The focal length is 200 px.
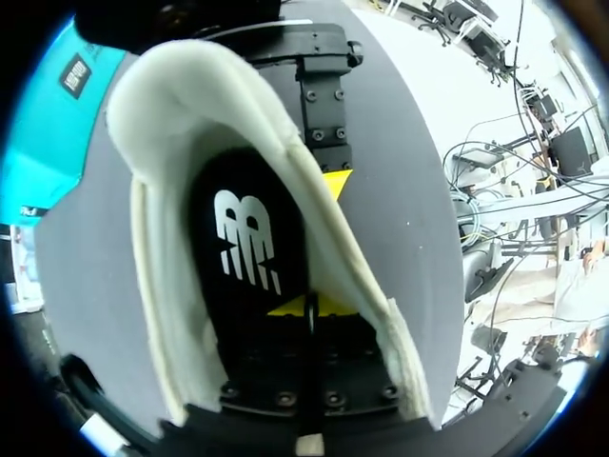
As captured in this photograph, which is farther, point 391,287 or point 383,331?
point 391,287

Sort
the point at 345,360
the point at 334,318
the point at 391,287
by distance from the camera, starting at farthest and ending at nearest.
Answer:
the point at 391,287 > the point at 334,318 > the point at 345,360

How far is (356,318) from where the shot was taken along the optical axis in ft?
0.281

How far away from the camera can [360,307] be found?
0.277ft

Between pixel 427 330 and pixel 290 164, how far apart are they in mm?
200

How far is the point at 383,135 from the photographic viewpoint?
0.163m

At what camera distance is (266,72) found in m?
0.152

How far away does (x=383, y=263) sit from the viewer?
0.152 meters

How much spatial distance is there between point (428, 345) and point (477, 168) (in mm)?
1019

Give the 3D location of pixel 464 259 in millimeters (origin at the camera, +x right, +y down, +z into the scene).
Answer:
(704, 158, 692)

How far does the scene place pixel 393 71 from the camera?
0.178 m

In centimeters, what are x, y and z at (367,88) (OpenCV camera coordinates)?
(6.1, -14.2, 16.7)

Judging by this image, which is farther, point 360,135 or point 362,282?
point 360,135

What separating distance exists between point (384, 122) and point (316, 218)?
0.492ft

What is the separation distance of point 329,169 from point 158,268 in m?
0.120

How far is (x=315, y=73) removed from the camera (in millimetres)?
73

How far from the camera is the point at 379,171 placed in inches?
6.23
